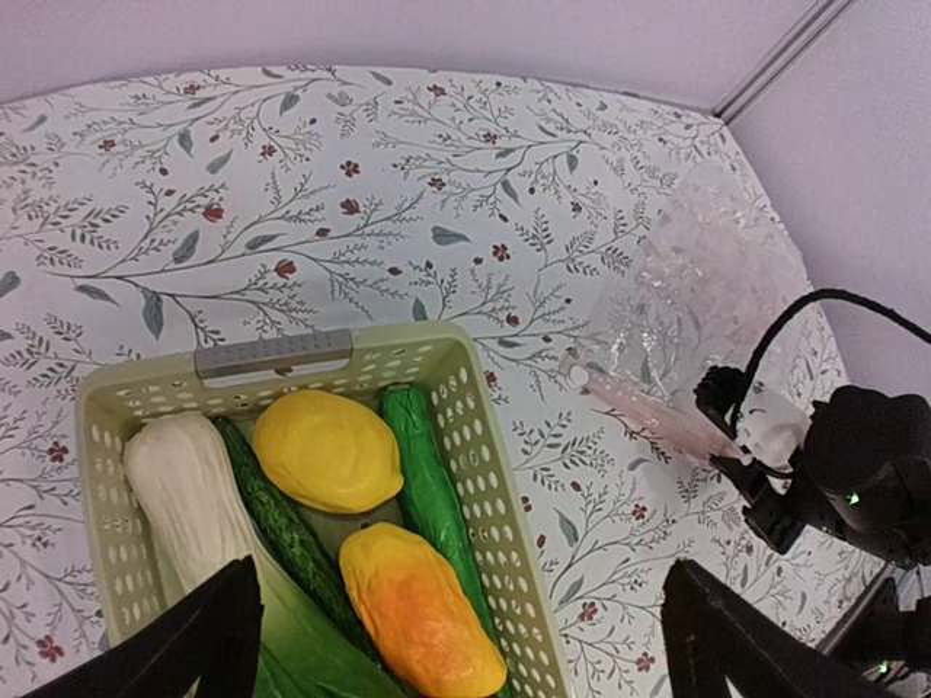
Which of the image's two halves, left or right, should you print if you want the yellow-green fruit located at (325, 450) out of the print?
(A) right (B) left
A
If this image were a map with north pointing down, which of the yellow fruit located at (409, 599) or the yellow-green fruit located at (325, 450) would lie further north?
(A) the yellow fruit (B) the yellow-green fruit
A
